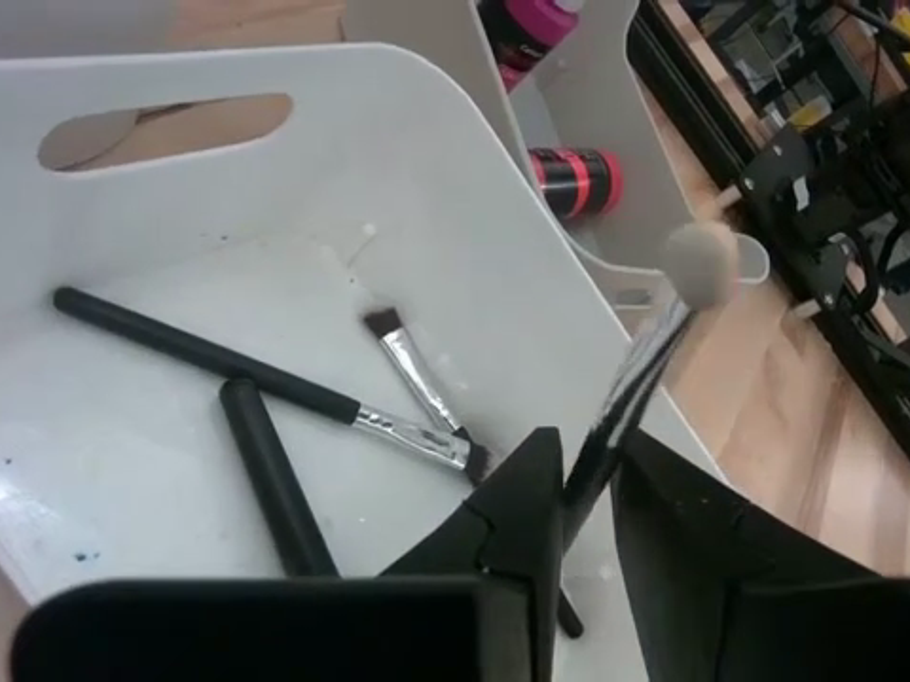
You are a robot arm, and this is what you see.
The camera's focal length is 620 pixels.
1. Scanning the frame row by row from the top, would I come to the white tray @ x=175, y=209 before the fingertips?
yes
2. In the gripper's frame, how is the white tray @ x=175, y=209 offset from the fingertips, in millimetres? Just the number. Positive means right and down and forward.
(-106, -35, 67)
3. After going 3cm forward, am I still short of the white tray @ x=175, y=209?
yes
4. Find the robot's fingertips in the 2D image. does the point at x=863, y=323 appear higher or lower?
higher
